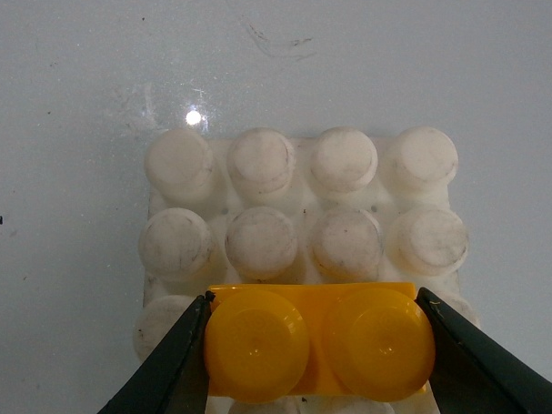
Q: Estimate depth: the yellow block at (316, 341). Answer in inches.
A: ~3.6 in.
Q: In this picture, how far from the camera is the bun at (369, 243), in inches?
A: Can't see any bun.
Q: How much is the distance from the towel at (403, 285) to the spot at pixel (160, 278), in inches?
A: Not found.
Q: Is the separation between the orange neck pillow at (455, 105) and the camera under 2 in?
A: Not visible.
